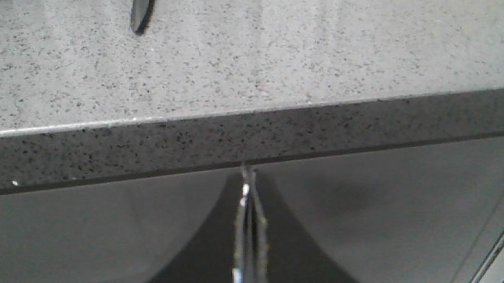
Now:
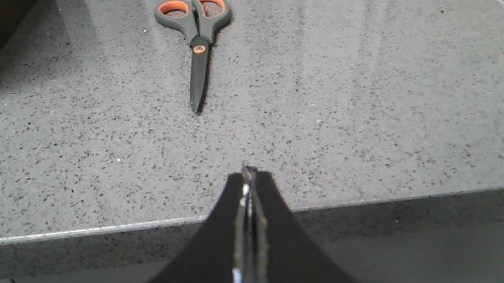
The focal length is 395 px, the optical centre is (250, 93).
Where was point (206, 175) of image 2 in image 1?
[144, 84]
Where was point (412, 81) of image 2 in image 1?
[364, 11]
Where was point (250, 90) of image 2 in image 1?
[197, 16]
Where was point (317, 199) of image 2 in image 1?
[263, 102]
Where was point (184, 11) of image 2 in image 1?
out of view
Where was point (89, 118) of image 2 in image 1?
[15, 37]
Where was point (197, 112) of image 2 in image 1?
[138, 33]
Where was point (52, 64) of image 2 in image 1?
out of view
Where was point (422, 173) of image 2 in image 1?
[371, 80]
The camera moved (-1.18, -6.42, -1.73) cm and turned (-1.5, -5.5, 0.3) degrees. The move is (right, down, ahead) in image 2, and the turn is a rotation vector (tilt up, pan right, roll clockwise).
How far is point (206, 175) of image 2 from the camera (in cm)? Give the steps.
Match in image 1: (144, 84)
Lens distortion: small
With the camera's turn undone = (144, 84) rotated by (1.5, 5.5, -0.3) degrees = (184, 74)
Parallax in y = 74 - 175 = -101 px
Pixels from centre = 74 - 93 = -19 px
Depth = (focal length * move down - pixels from centre * move ahead) / parallax = (395 * (-6.42) - (-19) * (-1.73)) / (-101) = (-2535.9 - 32.87) / (-101) = -2568.77 / (-101) = 25.4 cm
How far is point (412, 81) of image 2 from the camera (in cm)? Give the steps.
Match in image 1: (364, 11)
Lens distortion: small
With the camera's turn undone = (364, 11) rotated by (1.5, 5.5, -0.3) degrees = (407, -4)
Parallax in y = -4 - 81 = -85 px
Pixels from centre = -4 - 93 = -97 px
Depth = (focal length * move down - pixels from centre * move ahead) / parallax = (395 * (-6.42) - (-97) * (-1.73)) / (-85) = (-2535.9 - 167.81) / (-85) = -2703.71 / (-85) = 31.8 cm
